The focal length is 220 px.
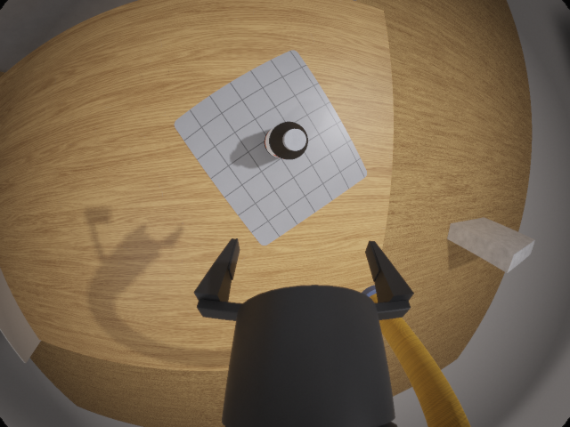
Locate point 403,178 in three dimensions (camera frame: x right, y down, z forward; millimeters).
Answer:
(870, -259, 1432)

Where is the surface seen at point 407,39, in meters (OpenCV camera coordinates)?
(0.947, -1.346, 1.111)

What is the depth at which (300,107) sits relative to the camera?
1.252ft

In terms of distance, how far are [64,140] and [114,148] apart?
0.161 m

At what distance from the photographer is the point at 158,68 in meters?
0.305

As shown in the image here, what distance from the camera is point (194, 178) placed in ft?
1.263

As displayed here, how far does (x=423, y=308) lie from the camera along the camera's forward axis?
2.003 metres

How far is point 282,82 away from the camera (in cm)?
36.1

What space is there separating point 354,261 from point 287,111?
376 millimetres

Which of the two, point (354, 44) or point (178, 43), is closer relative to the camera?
point (178, 43)

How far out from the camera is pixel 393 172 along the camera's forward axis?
4.596 ft

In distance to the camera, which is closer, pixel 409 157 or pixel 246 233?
pixel 246 233

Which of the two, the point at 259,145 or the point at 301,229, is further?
the point at 301,229

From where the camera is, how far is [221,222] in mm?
420

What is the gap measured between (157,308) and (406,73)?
1915 mm

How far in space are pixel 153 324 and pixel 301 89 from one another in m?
0.668

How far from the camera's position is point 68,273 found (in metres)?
0.370
